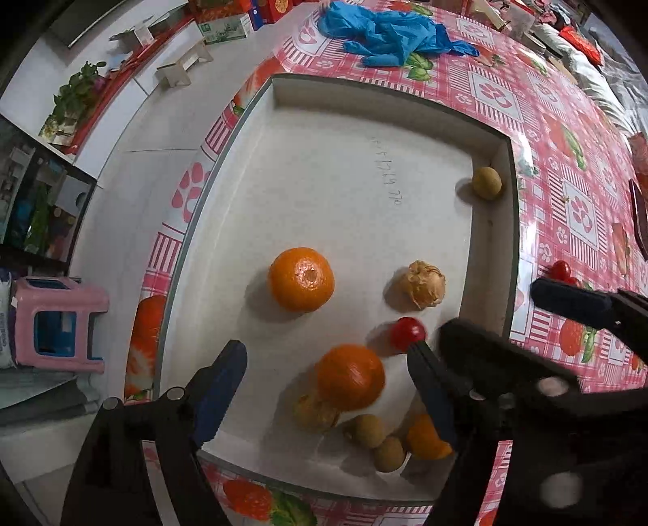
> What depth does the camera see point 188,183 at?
15.1 centimeters
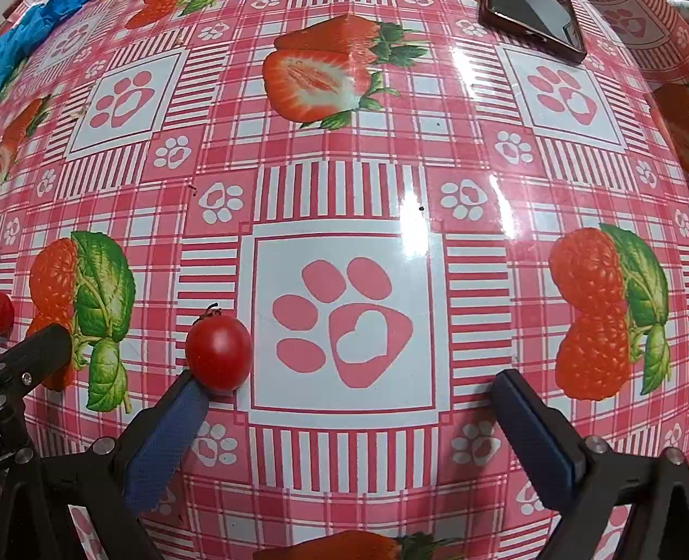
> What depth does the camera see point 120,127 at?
13.8 centimeters
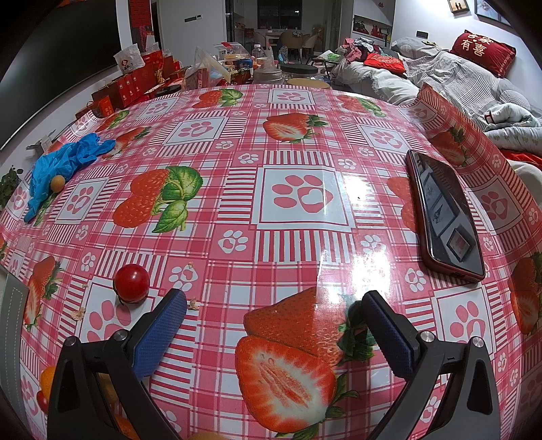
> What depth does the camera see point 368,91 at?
128.4 centimeters
